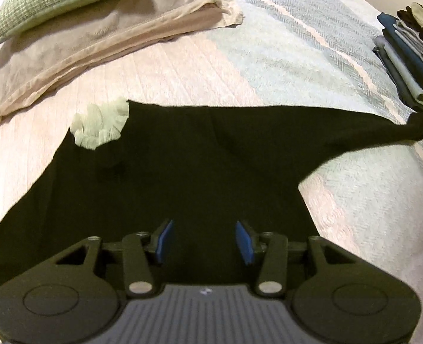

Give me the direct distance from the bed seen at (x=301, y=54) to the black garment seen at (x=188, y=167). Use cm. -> 34.7
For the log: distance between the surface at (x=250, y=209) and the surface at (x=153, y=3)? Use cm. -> 46.8
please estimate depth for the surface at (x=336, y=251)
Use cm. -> 8.1
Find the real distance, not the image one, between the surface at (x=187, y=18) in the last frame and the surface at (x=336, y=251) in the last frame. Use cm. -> 51.7
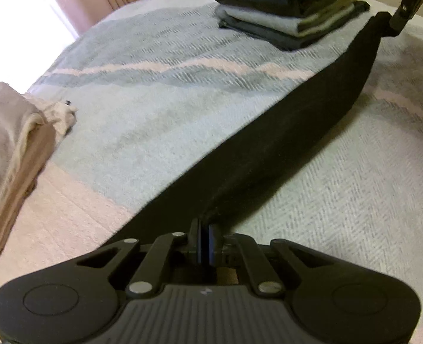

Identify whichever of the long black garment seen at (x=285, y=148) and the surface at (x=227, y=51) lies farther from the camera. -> surface at (x=227, y=51)
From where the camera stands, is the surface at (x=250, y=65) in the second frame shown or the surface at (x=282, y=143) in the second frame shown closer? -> surface at (x=282, y=143) in the second frame shown
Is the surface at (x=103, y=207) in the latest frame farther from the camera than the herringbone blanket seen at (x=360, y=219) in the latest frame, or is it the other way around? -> surface at (x=103, y=207) in the latest frame
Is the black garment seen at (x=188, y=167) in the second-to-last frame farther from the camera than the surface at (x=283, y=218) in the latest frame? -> yes
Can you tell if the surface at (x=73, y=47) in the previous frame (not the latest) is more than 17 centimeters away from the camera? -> yes
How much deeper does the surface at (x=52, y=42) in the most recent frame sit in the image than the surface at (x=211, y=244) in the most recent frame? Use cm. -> 102.7
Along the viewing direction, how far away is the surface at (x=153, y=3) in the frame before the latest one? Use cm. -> 37.3
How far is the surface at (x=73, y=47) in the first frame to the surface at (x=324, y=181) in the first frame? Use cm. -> 54.6
